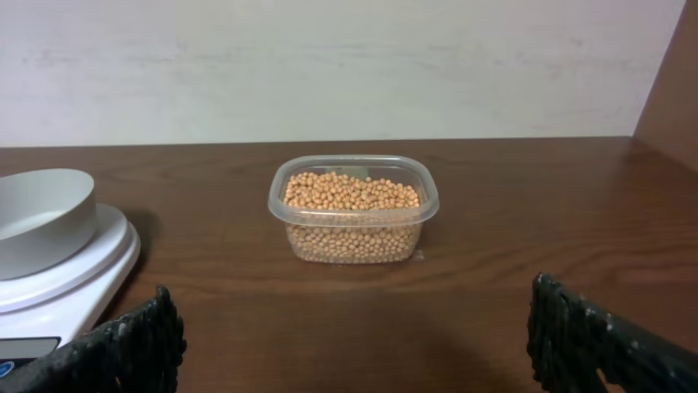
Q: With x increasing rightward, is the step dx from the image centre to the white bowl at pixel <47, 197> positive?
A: No.
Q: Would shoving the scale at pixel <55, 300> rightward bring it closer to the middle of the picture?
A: Yes.
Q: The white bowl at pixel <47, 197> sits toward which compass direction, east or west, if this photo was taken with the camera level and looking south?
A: East.
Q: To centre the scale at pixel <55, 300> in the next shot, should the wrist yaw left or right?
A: Left.
